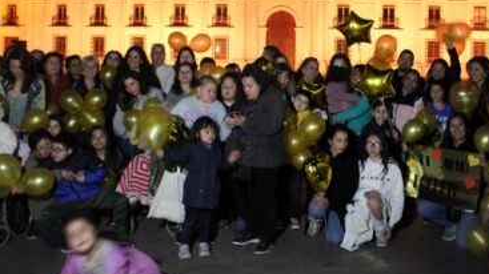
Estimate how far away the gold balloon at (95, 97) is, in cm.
805.5
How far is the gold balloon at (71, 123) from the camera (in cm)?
776.6
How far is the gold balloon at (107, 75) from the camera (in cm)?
880.1
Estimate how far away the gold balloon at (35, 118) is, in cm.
727.7
